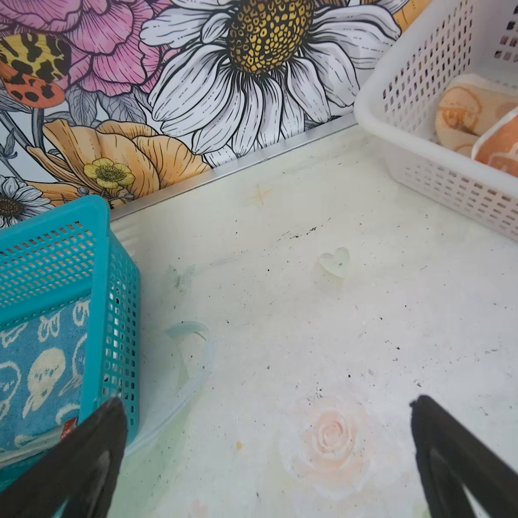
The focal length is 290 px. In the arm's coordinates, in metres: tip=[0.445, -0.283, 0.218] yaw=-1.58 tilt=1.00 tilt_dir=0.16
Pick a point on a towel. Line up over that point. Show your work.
Towel: at (2, 387)
Going straight down, the gripper lands at: (325, 422)
Offset right in the image: about -0.354 m
Offset up in the image: about 0.037 m
Image right, in the arm's axes = (cos(yaw), sin(yaw)) = (cos(-1.58), sin(-1.58)) = (-0.009, -1.000)
Image up, in the arm's axes = (-sin(yaw), cos(yaw)) = (1.000, -0.009)
Move = offset right * image right + offset up * image up = -0.354 * (-0.009, -1.000) + 0.037 * (1.000, -0.009) = (0.040, 0.354) m
Goal = tip + move = (0.445, -0.283) + (0.040, 0.354) = (0.485, 0.071) m
Distance to move = sqrt(0.040^2 + 0.354^2) = 0.356 m
Lined up to begin with (within 0.02 m)? 0.356 >= 0.02, so no
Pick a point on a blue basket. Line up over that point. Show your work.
Blue basket: at (54, 260)
Going straight down, the gripper lands at: (325, 422)
Offset right in the image: about -0.312 m
Offset up in the image: about 0.169 m
Image right, in the arm's axes = (cos(yaw), sin(yaw)) = (cos(-1.58), sin(-1.58)) = (-0.009, -1.000)
Image up, in the arm's axes = (-sin(yaw), cos(yaw)) = (1.000, -0.009)
Move = offset right * image right + offset up * image up = -0.312 * (-0.009, -1.000) + 0.169 * (1.000, -0.009) = (0.172, 0.310) m
Goal = tip + move = (0.445, -0.283) + (0.172, 0.310) = (0.617, 0.027) m
Distance to move = sqrt(0.172^2 + 0.310^2) = 0.355 m
Lined up to begin with (within 0.02 m)? 0.355 >= 0.02, so no
